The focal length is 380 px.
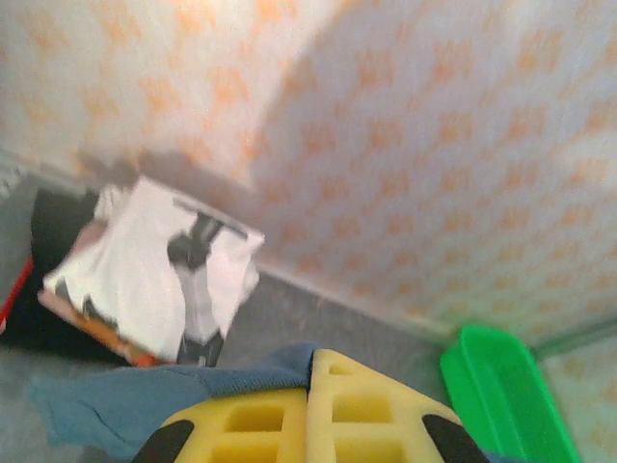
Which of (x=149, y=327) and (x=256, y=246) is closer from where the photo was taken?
(x=149, y=327)

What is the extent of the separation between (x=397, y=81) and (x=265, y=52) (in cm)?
16.7

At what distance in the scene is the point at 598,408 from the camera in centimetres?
79.1

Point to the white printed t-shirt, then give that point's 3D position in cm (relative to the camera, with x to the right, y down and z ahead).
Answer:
[159, 275], at (-18.0, 5.4, 47.2)

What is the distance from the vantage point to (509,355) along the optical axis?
0.908m

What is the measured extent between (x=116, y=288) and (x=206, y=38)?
0.312m

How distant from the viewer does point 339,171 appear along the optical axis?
58.2 cm

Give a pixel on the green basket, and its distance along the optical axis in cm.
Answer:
(501,386), 91.0 cm

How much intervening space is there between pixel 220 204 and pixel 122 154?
16.8 centimetres

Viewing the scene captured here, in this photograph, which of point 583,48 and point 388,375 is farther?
point 388,375

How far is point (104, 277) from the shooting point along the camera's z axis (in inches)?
16.63

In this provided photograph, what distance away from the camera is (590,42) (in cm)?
42.4

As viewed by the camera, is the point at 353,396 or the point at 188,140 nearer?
the point at 353,396

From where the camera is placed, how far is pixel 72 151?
586 millimetres

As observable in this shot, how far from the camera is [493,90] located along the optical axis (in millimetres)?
472

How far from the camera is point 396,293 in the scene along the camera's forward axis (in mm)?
812

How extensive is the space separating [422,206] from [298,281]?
11.17 inches

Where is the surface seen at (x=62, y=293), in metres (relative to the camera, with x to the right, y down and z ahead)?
(-0.260, 0.066, 0.404)

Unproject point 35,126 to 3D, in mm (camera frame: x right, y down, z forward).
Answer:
(-399, -157, 557)
